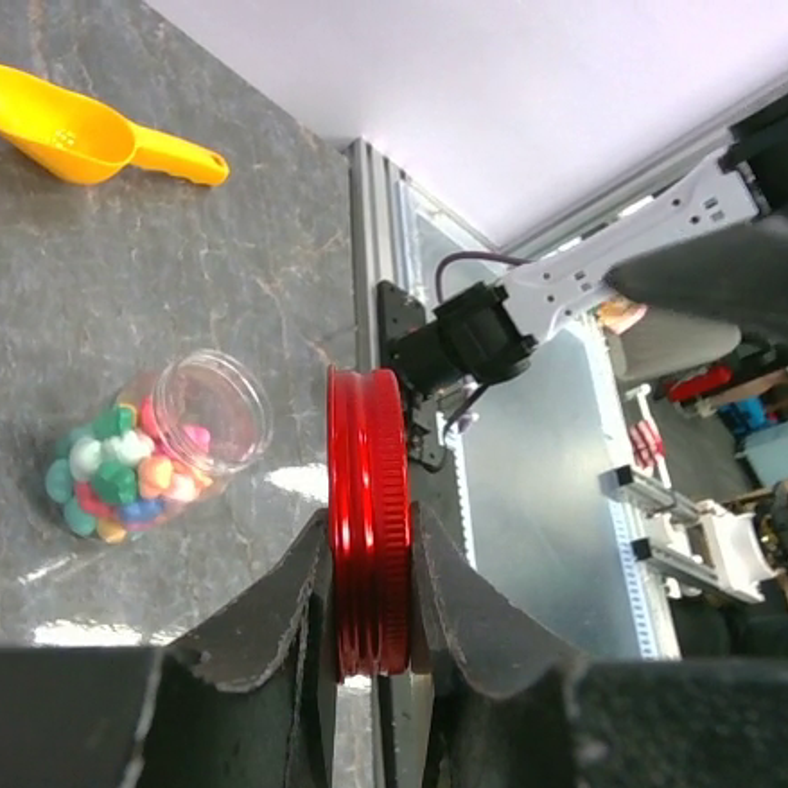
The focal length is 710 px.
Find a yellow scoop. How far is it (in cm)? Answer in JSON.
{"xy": [67, 130], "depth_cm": 47.1}
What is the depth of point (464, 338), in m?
0.614
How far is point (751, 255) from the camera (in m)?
0.204
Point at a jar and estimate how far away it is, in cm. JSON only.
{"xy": [185, 426], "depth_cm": 34.7}
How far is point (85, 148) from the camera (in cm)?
48.0
